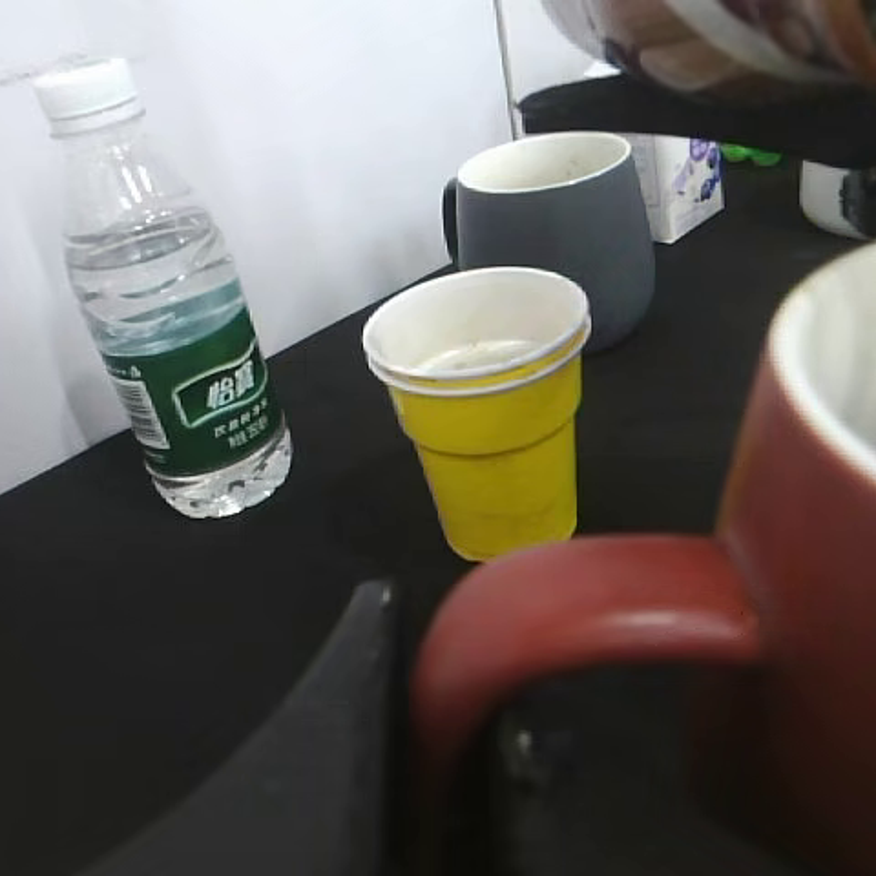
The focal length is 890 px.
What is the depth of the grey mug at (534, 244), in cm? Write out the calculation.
Actual size ≈ 8.9 cm
Endpoints: (459, 250), (650, 237)
Size in the image = √((650 - 459)² + (250 - 237)²) = 191 px
Distance from the camera = focal length · actual size / size in the image = 890 · 8.9 / 191 = 41.5 cm
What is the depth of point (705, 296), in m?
0.45
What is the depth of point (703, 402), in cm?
37.3
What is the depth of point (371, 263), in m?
0.52
